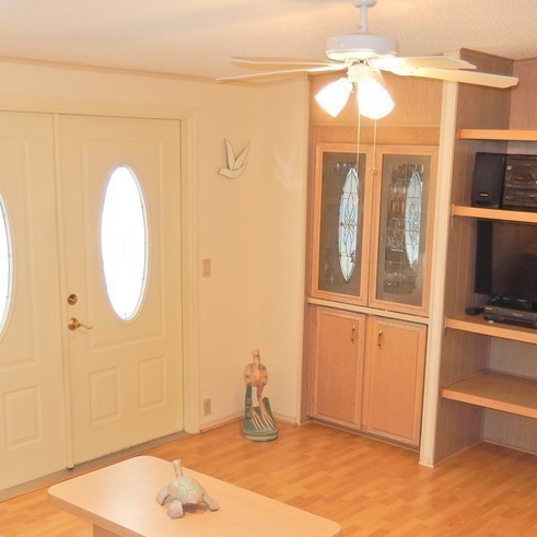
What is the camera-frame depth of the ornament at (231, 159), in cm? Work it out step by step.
Edges: (228, 140), (221, 176)
Real span parallel to the image plane ≈ 24.4 cm
Span in the image = √((228 − 221)² + (176 − 140)²) = 37 px
Focal length ≈ 810 px
Depth = focal length × real span / span in the image = 810 × 24.4 / 37 = 534.2 cm
